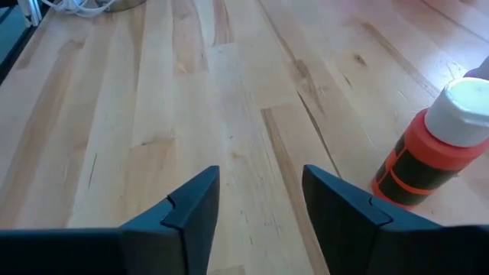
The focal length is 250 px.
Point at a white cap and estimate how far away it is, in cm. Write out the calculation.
Position in the image: (457, 114)
Edges: (456, 79), (456, 146)
Apparent span = 146 - 79 = 67 px
Real span ≈ 3.1 cm
Distance from the camera = focal length * real span / apparent span = 250 * 3.1 / 67 = 11.6 cm
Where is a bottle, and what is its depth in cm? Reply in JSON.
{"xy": [444, 140], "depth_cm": 12.0}
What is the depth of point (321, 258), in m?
0.165
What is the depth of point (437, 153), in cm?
12.4
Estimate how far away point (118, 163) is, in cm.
23.0
